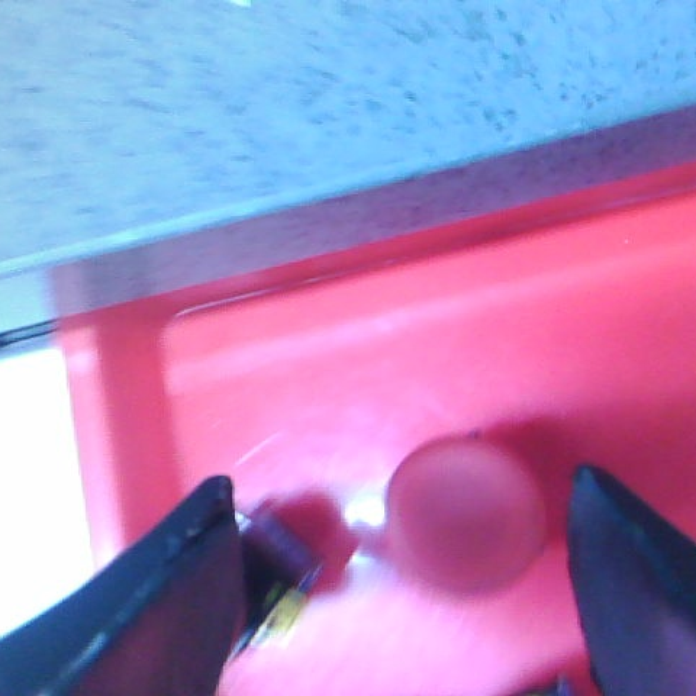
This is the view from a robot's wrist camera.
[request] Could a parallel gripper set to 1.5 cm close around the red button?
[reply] no
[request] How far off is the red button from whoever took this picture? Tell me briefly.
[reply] The red button is at a depth of 16.2 cm.
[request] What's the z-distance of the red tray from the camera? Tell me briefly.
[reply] The distance from the camera to the red tray is 23.7 cm.
